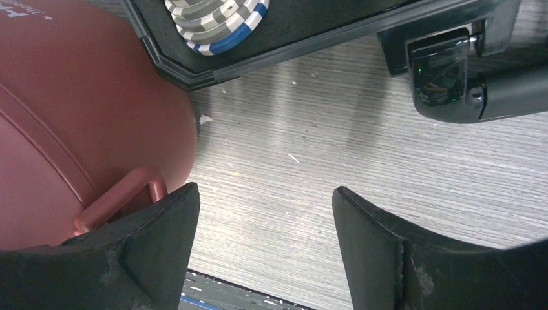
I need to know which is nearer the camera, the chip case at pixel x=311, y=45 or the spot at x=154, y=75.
The chip case at pixel x=311, y=45
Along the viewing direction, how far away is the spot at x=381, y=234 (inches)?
3.3 inches
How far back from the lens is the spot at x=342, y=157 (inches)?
6.9 inches
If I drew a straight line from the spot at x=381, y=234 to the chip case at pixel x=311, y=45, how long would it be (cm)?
6.5 centimetres
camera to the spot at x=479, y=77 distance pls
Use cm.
11.3 centimetres
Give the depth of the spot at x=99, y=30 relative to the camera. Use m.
0.130 metres
